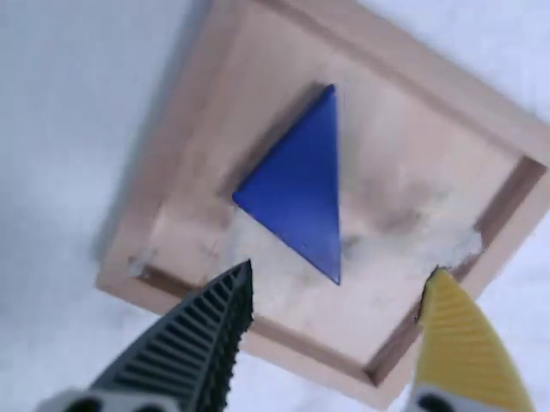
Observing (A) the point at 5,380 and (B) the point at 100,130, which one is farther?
(A) the point at 5,380

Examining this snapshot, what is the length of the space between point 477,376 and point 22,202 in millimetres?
147

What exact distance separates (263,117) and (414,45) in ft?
0.171

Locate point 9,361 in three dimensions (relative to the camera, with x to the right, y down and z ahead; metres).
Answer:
(-0.109, 0.063, 0.159)

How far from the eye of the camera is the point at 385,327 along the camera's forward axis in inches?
6.14

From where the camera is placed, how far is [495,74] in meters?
0.127

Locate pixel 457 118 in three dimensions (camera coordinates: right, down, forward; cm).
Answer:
(6.1, -3.0, 13.0)

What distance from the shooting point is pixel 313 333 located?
156 mm

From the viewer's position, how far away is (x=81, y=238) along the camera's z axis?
0.141m

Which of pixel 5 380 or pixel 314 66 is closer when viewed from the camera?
pixel 314 66

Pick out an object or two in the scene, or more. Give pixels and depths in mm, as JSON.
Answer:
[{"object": "big blue triangle", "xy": [296, 184], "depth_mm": 134}, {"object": "wooden tray", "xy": [173, 257], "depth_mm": 145}]

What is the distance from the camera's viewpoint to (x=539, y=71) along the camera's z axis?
0.128m

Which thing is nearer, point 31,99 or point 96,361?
point 31,99

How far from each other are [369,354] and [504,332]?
0.055 meters

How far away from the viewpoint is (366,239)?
5.68 inches

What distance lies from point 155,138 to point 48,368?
0.108 meters

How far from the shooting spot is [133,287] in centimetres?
14.8

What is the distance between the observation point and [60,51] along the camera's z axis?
0.121 m
